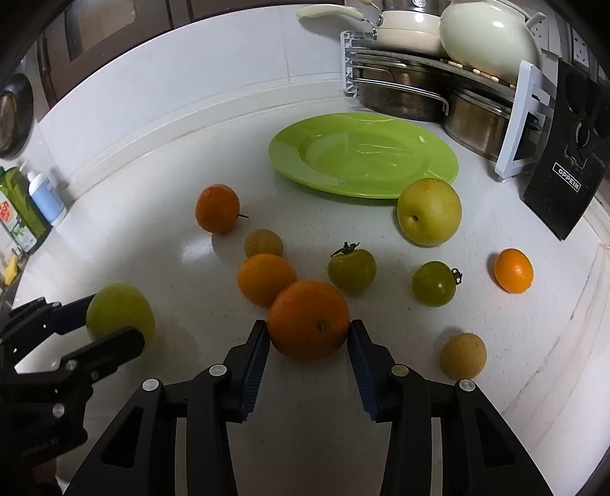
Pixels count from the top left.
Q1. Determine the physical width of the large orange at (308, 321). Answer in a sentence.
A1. The real width of the large orange at (308, 321) is roughly 3.9 cm.

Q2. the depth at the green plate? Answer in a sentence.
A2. From the lens, the green plate is about 25.4 cm away.

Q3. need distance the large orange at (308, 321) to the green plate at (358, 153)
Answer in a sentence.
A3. The distance separating the large orange at (308, 321) and the green plate at (358, 153) is roughly 22.4 cm.

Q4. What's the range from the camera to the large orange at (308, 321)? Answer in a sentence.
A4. From the look of it, the large orange at (308, 321) is 10.3 cm from the camera.

